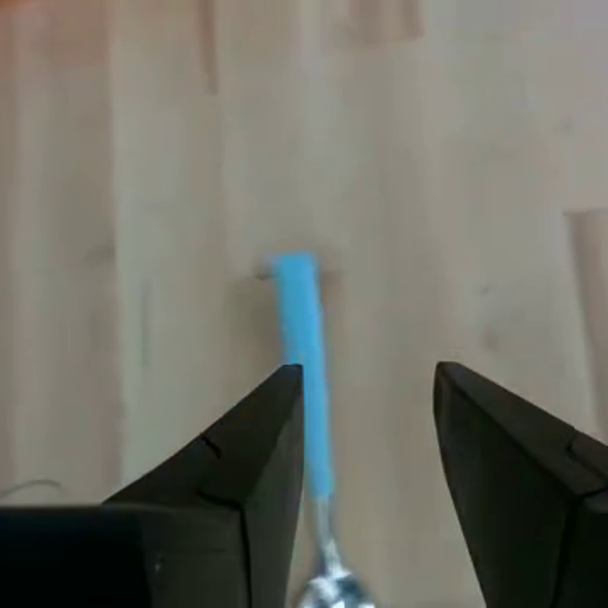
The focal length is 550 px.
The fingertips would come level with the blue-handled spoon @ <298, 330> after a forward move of 4 inches.
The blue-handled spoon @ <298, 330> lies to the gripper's left.
